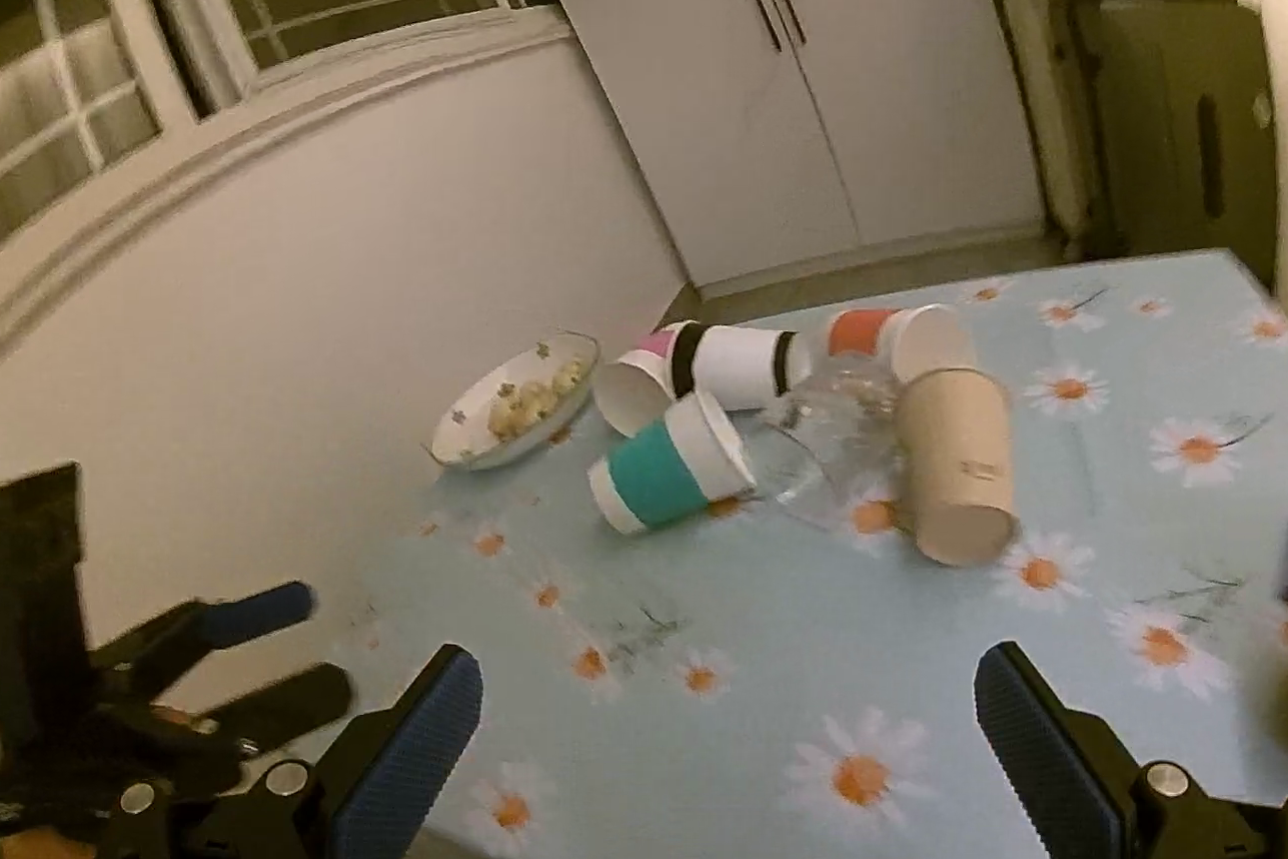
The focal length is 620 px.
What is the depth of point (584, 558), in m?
0.420
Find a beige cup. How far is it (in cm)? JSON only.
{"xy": [951, 411], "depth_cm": 29.3}
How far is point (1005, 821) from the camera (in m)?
0.198
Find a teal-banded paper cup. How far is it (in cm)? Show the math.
Location: (684, 462)
Edge pixels: (650, 425), (686, 516)
Span in pixels = √((686 − 650)² + (516 − 425)²) = 98 px
Physical span ≈ 6.2 cm
Depth = focal length × physical span ÷ span in pixels = 620 × 6.2 ÷ 98 = 39.2 cm
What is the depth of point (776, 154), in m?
1.411
